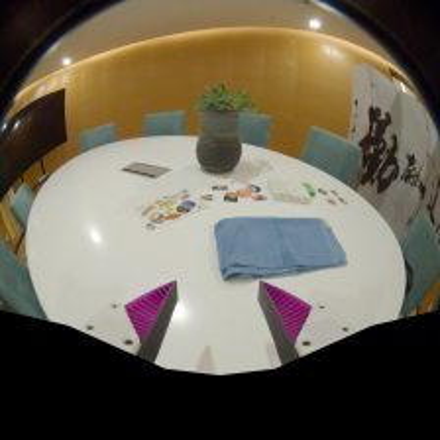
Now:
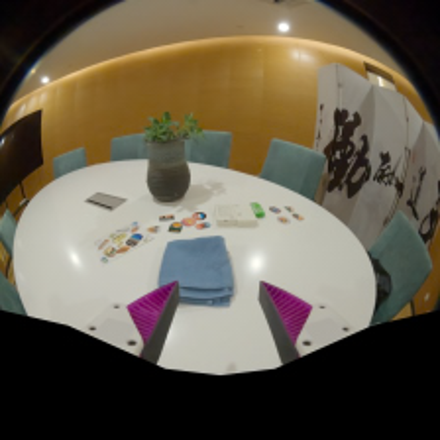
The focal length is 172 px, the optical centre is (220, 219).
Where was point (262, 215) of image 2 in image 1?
[313, 194]
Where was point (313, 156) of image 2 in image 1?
[350, 147]
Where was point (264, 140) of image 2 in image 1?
[298, 128]
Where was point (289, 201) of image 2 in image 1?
[333, 186]
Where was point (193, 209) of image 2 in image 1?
[246, 182]
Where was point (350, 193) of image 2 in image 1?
[380, 189]
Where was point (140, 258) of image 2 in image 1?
[195, 225]
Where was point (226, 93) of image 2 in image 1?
[261, 79]
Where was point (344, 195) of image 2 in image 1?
[375, 190]
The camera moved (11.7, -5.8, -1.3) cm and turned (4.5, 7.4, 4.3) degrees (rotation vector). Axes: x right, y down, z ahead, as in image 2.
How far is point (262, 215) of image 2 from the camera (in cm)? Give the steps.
Match in image 1: (313, 194)
Lens distortion: too large to triangulate
Depth by eye ~ 68.7 cm
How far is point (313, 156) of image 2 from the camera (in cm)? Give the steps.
Match in image 1: (350, 147)
Lens distortion: too large to triangulate
Depth by eye ~ 107.9 cm
